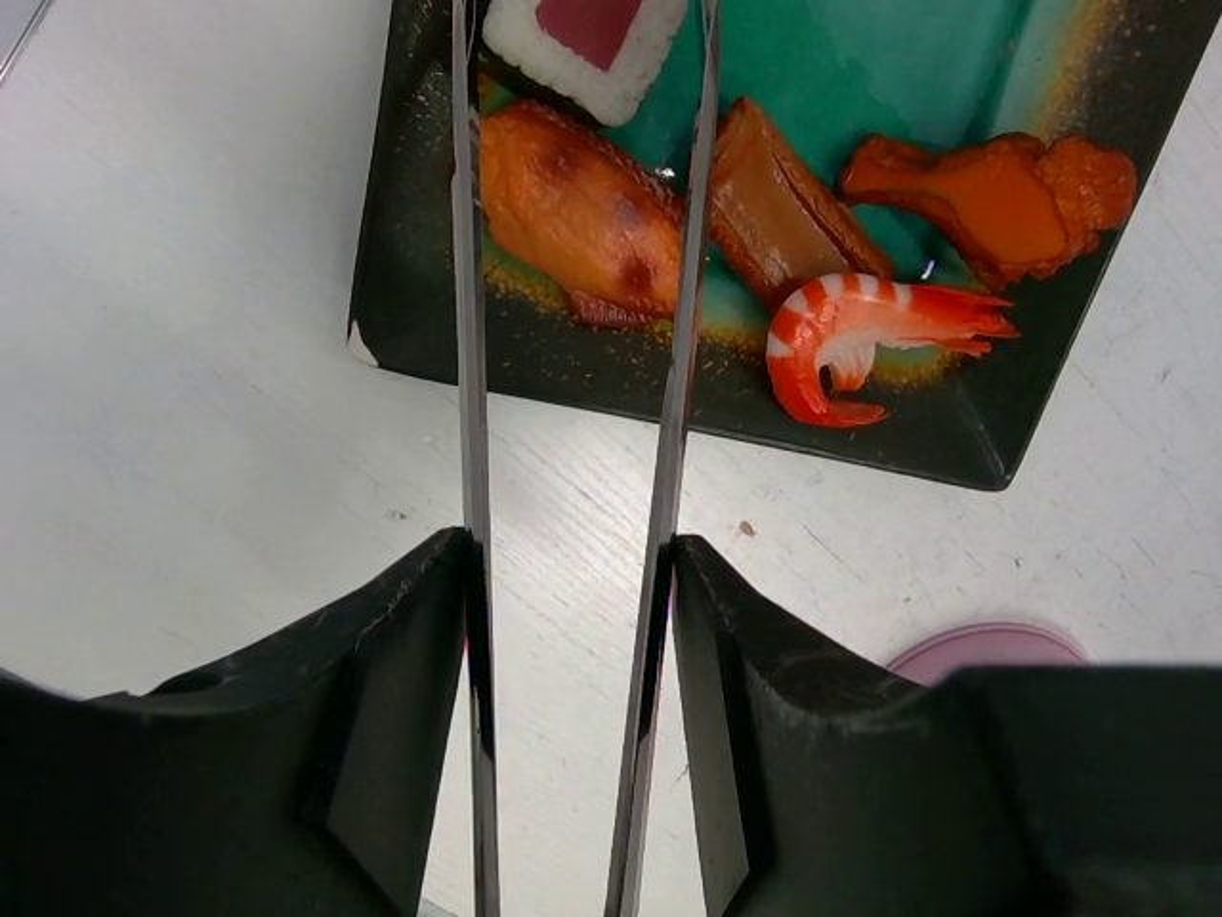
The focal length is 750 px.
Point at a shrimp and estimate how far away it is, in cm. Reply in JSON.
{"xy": [833, 323], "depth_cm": 20.3}
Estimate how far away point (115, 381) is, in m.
0.23
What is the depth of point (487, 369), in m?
0.21
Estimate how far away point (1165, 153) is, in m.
0.23
